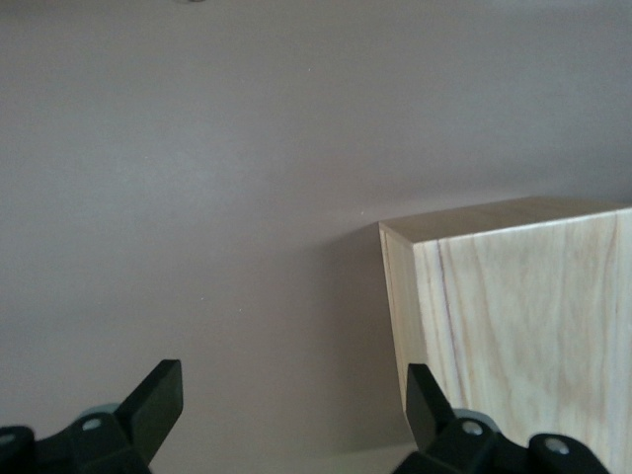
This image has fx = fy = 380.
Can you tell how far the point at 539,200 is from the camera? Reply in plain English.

It's about 0.578 metres away.

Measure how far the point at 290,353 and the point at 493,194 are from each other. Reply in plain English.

approx 0.429 metres

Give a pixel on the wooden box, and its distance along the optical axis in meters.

513,316, 0.431 metres

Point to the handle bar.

I can't find the handle bar in this picture.

